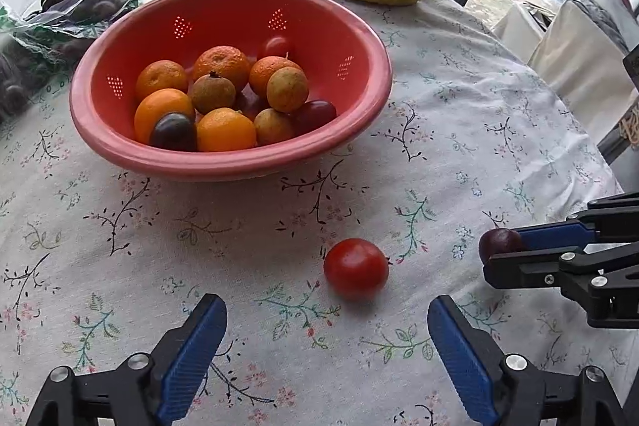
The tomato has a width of 0.03 m.
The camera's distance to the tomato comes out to 0.14 m.
